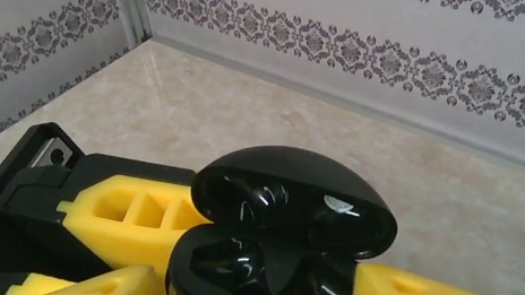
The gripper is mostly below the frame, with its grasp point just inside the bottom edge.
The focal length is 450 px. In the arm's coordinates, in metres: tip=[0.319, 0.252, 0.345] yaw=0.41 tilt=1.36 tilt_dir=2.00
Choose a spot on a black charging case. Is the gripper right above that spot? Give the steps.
Black charging case: pixel (276, 278)
Spot straight below the gripper: (257, 293)
Error right in the image ≈ 0.005 m
Error up in the image ≈ 0.003 m
Image right, in the arm's axes = (cos(yaw), sin(yaw)) = (cos(0.41), sin(0.41)) = (0.917, 0.399)
Image up, in the arm's axes = (-sin(yaw), cos(yaw)) = (-0.399, 0.917)
Move = error right × image right + error up × image up = 0.005 × (0.917, 0.399) + 0.003 × (-0.399, 0.917) = (0.003, 0.005) m
Goal = tip + move = (0.319, 0.252) + (0.003, 0.005) = (0.322, 0.257) m
Distance to move = √(0.003² + 0.005²) = 0.006 m
Lined up (within 0.02 m)? 0.006 < 0.02, so yes
